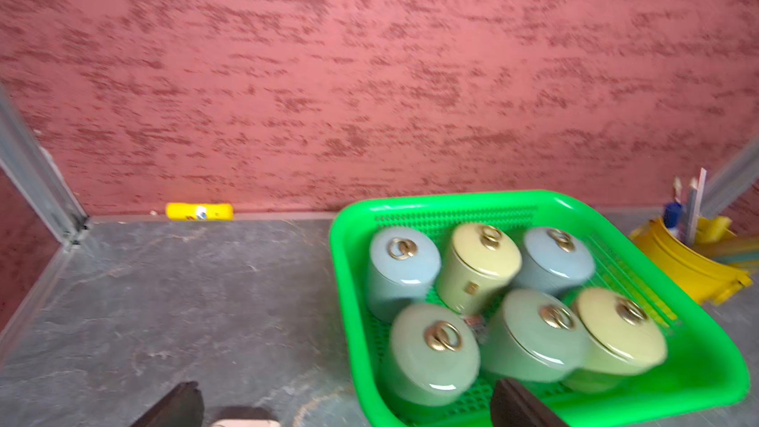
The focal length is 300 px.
Question: How far in front of the tool tip does the green basket @ <701, 379> sit along the gripper's axis, ignoring sideways offset? [cm]
Answer: 13.2 centimeters

Question: left or right for the green basket @ <701, 379>
Answer: right

